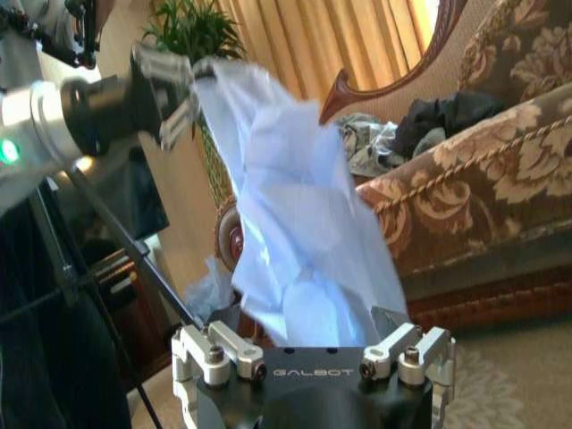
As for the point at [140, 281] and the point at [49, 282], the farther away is the point at [140, 281].
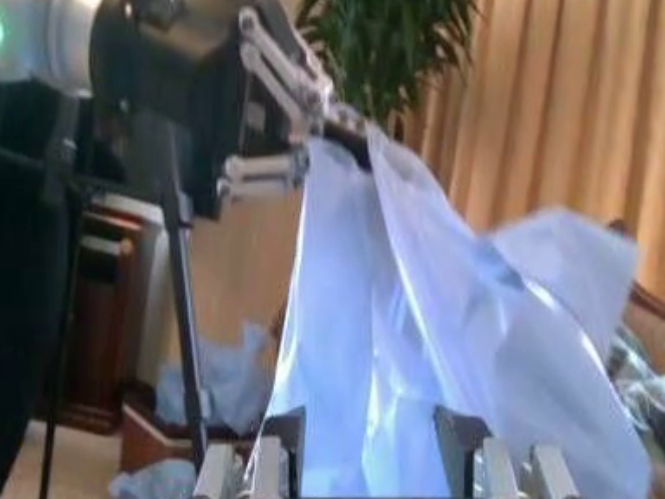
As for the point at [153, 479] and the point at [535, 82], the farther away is the point at [535, 82].
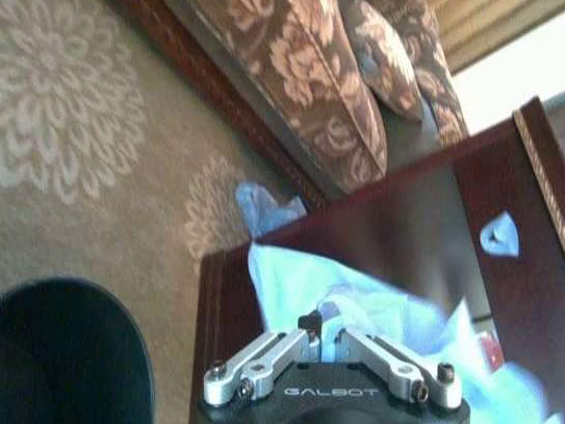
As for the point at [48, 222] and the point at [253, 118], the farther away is the point at [253, 118].
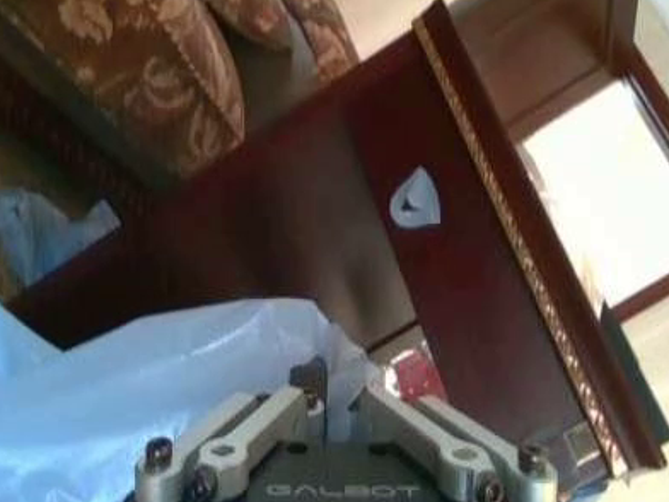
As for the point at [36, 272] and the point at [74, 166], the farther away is the point at [74, 166].
